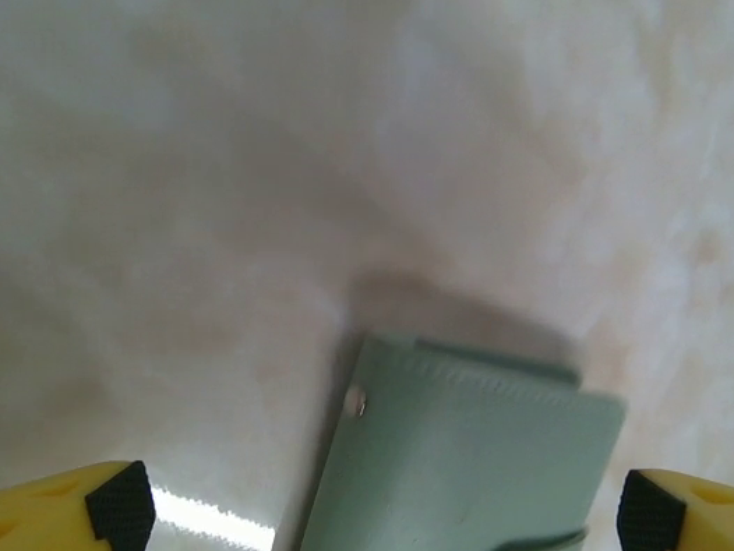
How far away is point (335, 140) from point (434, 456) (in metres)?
0.072

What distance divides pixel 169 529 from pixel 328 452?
0.124ft

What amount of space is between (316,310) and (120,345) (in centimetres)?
4.0

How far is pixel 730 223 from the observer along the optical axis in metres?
0.183

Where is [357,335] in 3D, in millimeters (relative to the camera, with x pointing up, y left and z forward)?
(-14, 2, 129)

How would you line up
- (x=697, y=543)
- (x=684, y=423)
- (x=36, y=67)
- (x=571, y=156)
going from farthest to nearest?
(x=684, y=423)
(x=571, y=156)
(x=36, y=67)
(x=697, y=543)

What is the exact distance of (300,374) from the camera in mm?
124

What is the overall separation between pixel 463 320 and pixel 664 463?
108mm

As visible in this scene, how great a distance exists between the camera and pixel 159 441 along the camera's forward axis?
113 millimetres

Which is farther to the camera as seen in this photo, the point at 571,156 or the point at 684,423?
the point at 684,423

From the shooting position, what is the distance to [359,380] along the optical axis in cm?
12.2

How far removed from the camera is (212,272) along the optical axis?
4.44 inches

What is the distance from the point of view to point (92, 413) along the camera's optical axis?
10.6 centimetres

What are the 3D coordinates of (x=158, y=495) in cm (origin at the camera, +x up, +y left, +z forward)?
(-4.6, 4.4, 11.4)

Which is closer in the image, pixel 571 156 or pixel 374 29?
pixel 374 29

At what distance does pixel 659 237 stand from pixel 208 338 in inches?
5.43

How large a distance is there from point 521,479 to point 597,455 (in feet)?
0.092

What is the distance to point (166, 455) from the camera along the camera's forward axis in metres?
0.114

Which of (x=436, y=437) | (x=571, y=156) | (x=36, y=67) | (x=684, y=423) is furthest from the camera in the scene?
(x=684, y=423)

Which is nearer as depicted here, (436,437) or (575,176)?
(436,437)

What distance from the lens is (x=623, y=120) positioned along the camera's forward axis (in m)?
0.155

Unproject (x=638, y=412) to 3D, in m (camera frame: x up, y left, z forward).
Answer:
(-0.045, -0.090, 0.178)

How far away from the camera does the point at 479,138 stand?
0.443ft
